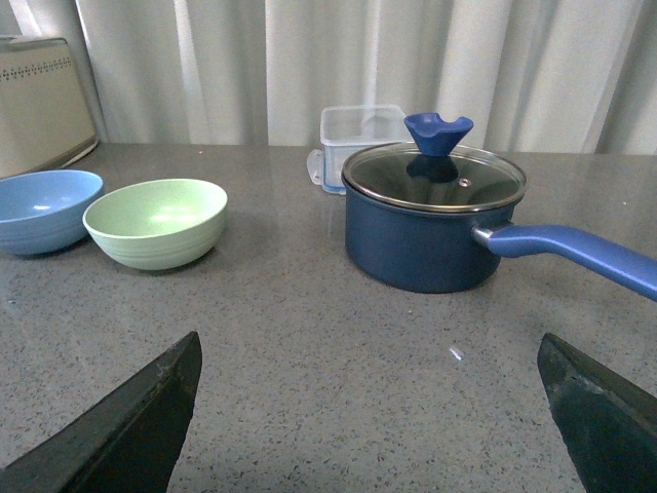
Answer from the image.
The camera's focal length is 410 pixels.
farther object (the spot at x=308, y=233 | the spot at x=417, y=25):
The spot at x=417, y=25.
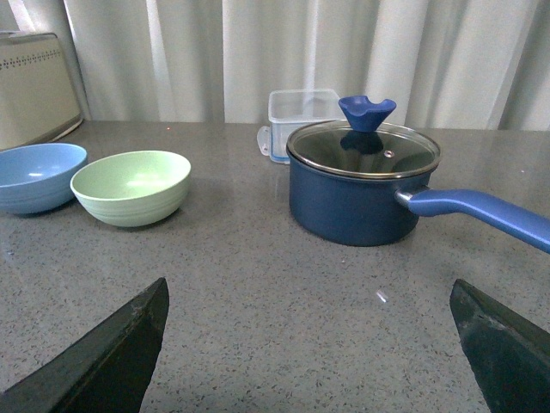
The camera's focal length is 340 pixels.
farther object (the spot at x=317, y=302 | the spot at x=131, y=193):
The spot at x=131, y=193.
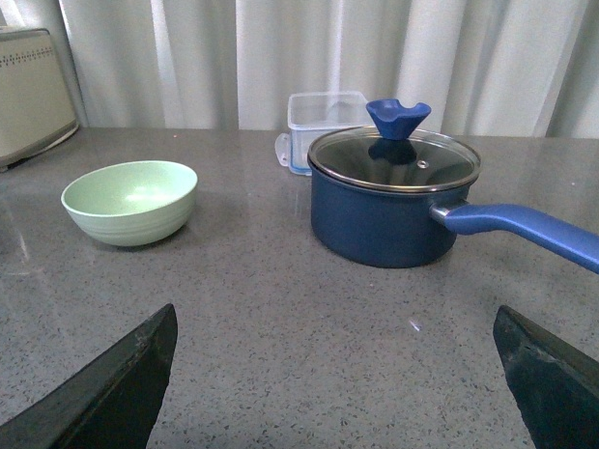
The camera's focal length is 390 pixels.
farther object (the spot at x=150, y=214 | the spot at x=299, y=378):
The spot at x=150, y=214.
